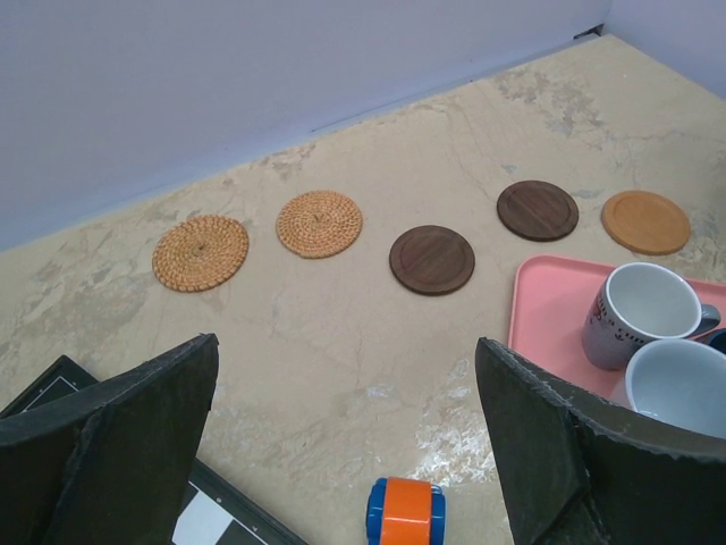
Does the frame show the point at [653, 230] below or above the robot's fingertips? above
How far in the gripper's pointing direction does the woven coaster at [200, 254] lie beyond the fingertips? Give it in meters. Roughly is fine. 0.27m
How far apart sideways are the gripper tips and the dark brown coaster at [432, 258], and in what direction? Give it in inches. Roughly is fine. 3in to the right
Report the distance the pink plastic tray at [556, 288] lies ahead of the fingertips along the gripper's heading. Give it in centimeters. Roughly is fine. 21cm
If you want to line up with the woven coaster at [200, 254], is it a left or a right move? left
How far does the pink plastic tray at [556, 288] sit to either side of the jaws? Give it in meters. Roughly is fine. 0.20m to the right
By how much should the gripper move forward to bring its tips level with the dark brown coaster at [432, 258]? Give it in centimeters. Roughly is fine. 25cm
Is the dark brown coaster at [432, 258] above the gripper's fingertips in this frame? yes
